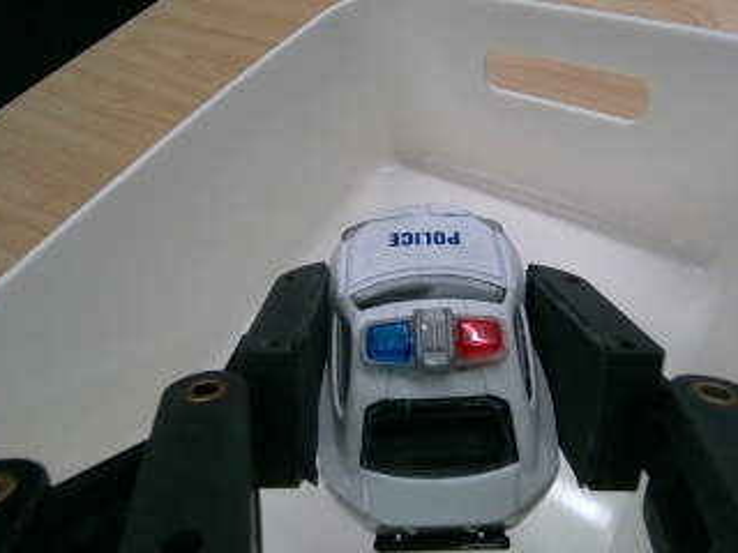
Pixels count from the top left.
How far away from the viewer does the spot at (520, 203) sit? It's roughly 0.256m from the lens.
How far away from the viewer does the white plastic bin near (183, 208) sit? It's roughly 0.196m from the lens.
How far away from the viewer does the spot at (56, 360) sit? It's roughly 0.173m from the lens.
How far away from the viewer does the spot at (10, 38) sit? It's roughly 0.971m from the lens.
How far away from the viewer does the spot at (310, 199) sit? It's roughly 0.251m from the lens.
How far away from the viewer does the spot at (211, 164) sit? It's roughly 0.200m from the lens.
